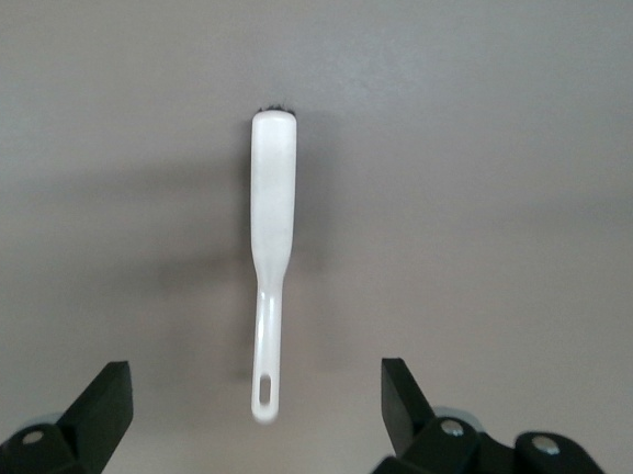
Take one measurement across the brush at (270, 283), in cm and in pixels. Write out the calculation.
Real span ≈ 29.3 cm
Opposite edges: (267, 423), (274, 110)
Apparent span = √((274 - 267)² + (423 - 110)²) = 313 px
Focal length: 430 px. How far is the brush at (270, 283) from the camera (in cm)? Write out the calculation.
Depth = focal length · real span / apparent span = 430 · 29.3 / 313 = 40.3 cm
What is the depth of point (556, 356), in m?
0.461
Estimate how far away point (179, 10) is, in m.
0.386
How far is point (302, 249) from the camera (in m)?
0.438
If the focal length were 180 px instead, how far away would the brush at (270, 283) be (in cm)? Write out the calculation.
Depth = focal length · real span / apparent span = 180 · 29.3 / 313 = 16.8 cm
